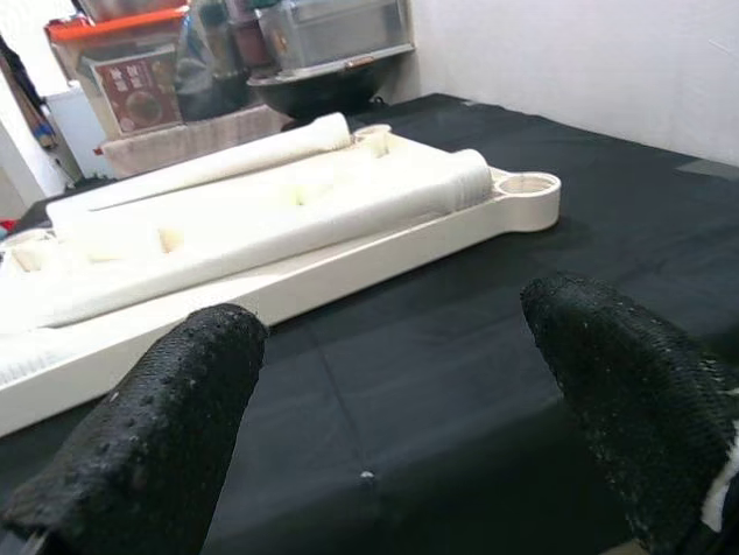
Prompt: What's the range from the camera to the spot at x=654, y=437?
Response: 66 mm

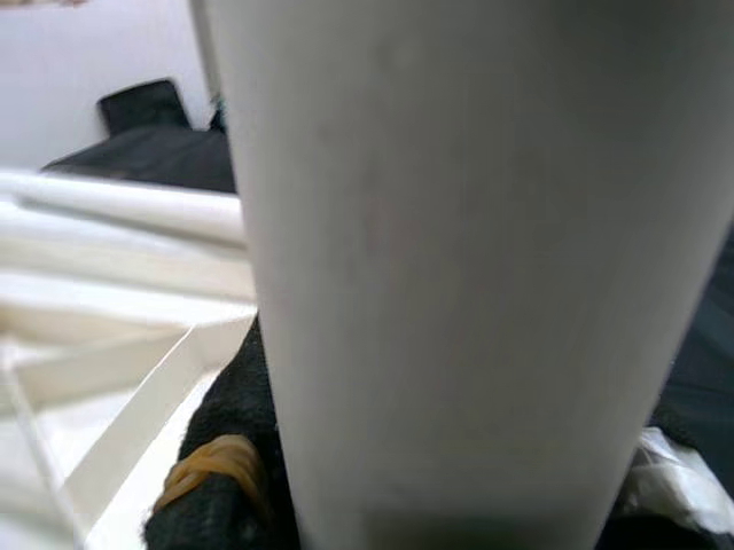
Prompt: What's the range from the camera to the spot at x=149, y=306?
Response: 350 mm

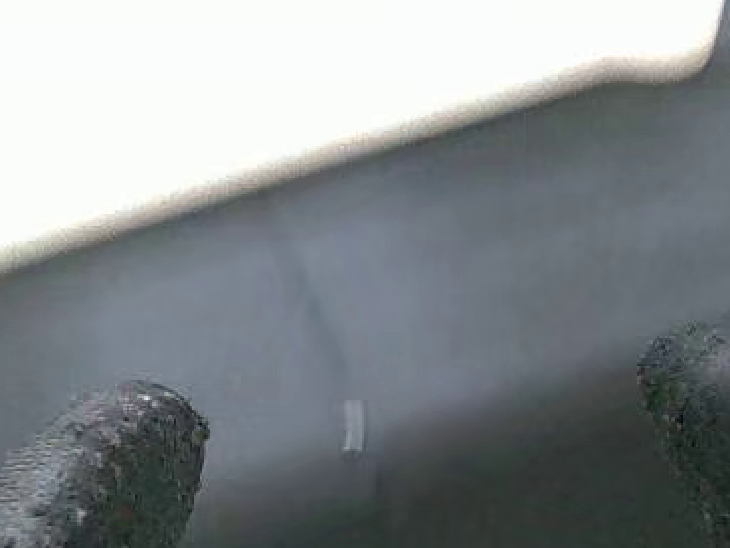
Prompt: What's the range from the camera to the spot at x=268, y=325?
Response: 301 mm

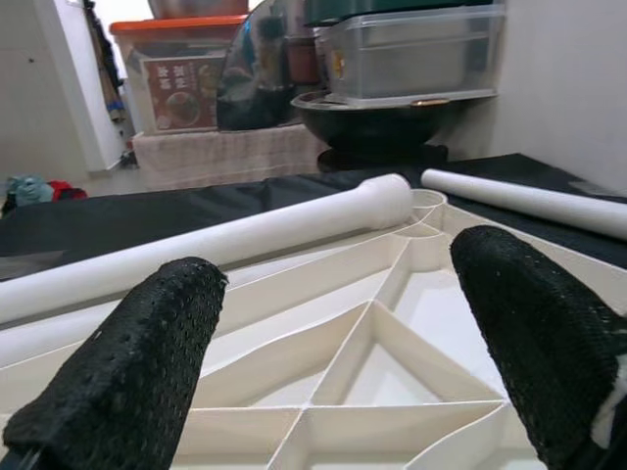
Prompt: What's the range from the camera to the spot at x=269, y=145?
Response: 1092 mm

